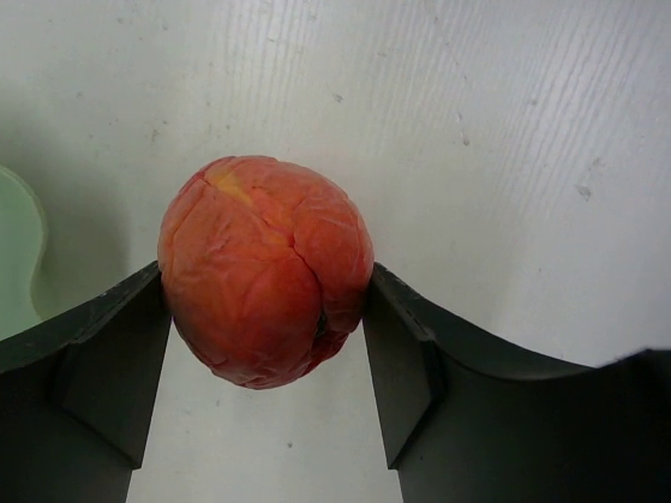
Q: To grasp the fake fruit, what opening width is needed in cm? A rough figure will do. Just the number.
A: 6
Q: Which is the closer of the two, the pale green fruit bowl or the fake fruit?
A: fake fruit
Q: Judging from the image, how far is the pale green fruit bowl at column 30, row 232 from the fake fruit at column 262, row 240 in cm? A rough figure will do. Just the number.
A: 18
